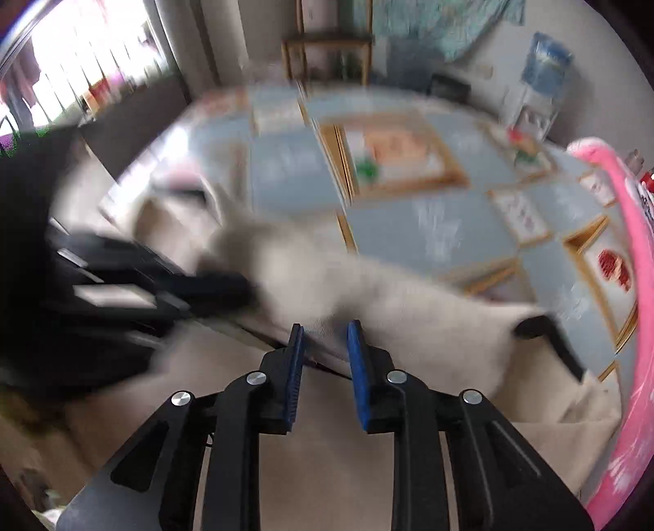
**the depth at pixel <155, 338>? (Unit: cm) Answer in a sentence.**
Pixel <155, 338> lies at roughly 8.5 cm from the camera.

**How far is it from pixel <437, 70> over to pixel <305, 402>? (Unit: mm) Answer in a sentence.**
The distance from pixel <437, 70> to pixel <305, 402> is 1732 mm.

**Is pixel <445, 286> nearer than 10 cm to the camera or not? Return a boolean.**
false

